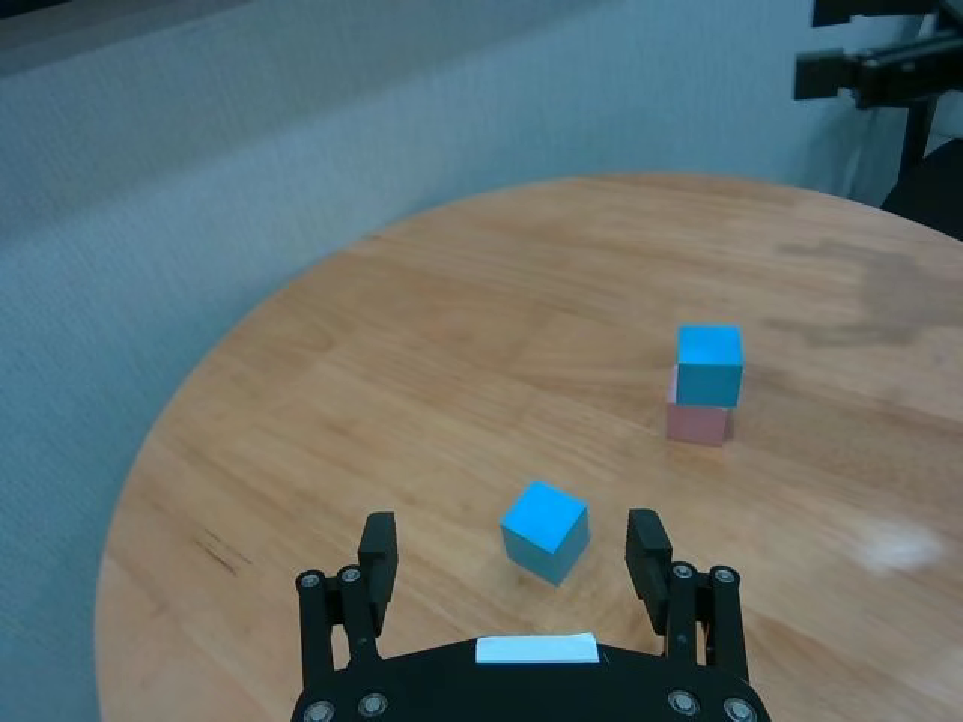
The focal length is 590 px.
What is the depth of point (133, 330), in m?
0.474
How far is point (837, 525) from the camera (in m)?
0.274
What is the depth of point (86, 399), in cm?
47.5
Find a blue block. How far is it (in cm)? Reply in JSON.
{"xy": [546, 525], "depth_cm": 26.7}
